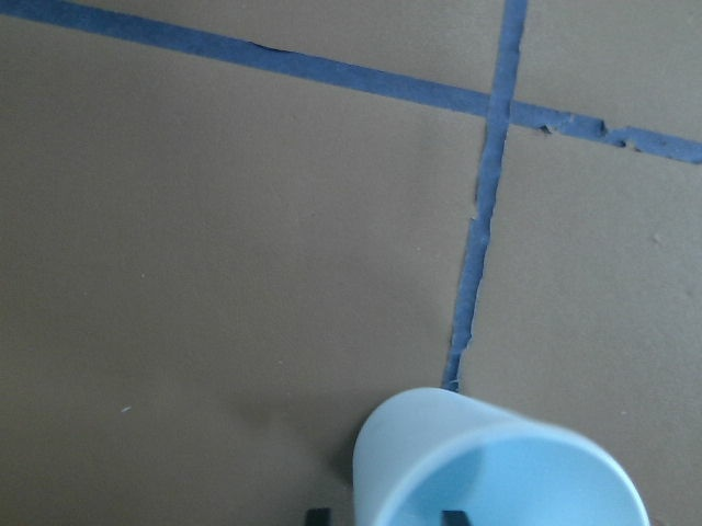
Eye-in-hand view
The distance from the camera to point (374, 477) comes out to 7.1 inches.
Seen from the camera, point (105, 101) lies at a depth of 7.6 inches.
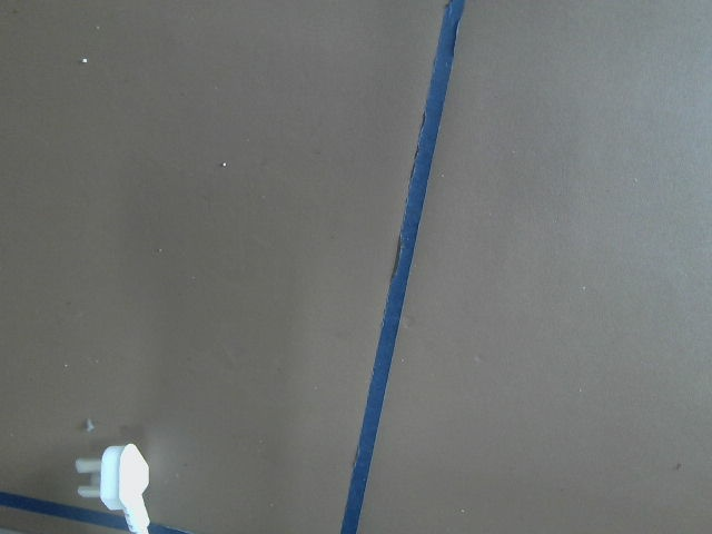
The distance from the camera to point (550, 122) comes out to 11.6 inches.
Seen from the camera, point (552, 185) lies at a depth of 11.8 inches.
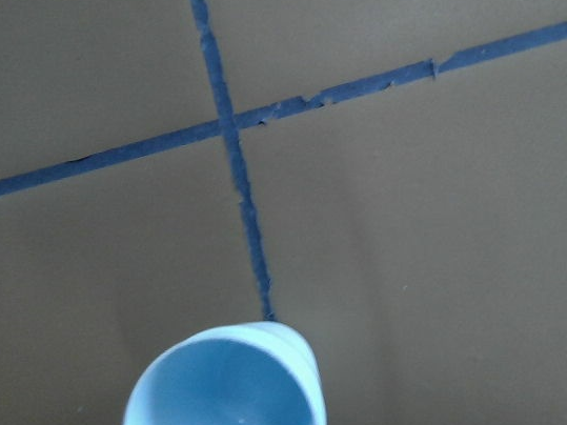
The distance from the camera to point (438, 260) comes out to 10.8 inches.
Seen from the camera, point (421, 174) lies at a depth of 11.0 inches.
